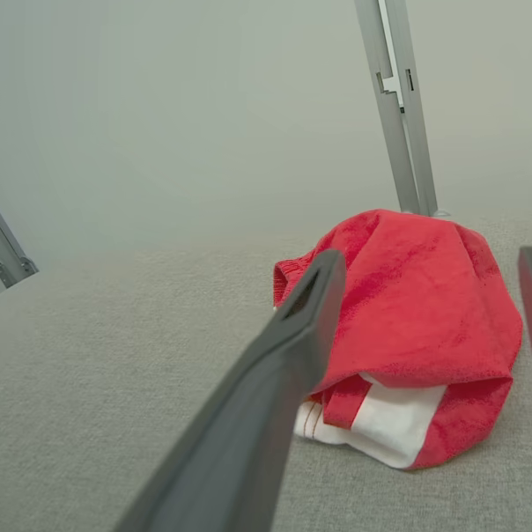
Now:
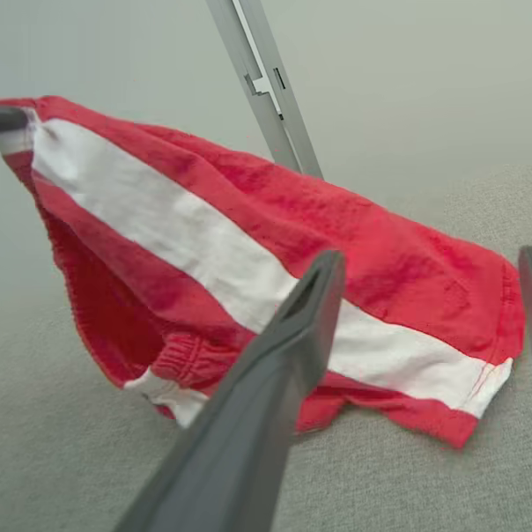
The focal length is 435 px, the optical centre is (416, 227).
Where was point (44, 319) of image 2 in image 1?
[171, 284]
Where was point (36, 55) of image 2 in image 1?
[192, 33]
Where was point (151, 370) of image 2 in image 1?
hidden
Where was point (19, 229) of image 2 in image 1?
[152, 188]
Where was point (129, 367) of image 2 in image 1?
hidden
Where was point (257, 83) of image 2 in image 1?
[387, 81]
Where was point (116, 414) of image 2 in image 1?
hidden
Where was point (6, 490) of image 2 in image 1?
[125, 454]
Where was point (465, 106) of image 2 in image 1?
out of view
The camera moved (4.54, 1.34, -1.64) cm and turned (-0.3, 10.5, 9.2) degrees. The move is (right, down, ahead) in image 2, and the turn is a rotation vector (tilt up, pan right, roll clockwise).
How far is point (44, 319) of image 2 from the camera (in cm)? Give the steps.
Same point in image 1: (171, 284)
Lens distortion: too large to triangulate
Depth ~ 42.0 cm
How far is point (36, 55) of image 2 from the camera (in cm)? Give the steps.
Same point in image 1: (192, 33)
Lens distortion: too large to triangulate
Depth ~ 69.3 cm
